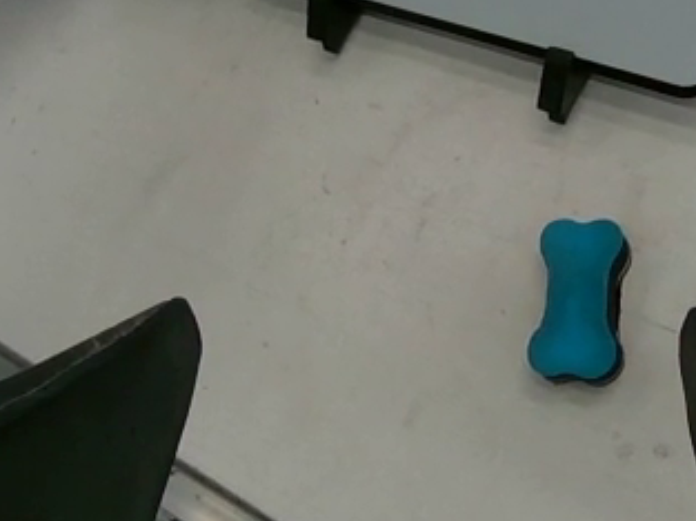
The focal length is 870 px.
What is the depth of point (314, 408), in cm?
42.4
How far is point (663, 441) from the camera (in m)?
0.37
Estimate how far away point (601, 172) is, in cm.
42.2
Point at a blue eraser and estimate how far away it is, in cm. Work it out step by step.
Pixel: (574, 346)
Edges: (573, 378), (583, 223)
Apparent size = √((583 - 573)² + (378 - 223)²) = 155 px
Actual size ≈ 7.0 cm
Depth = focal length · actual size / apparent size = 870 · 7.0 / 155 = 39.3 cm
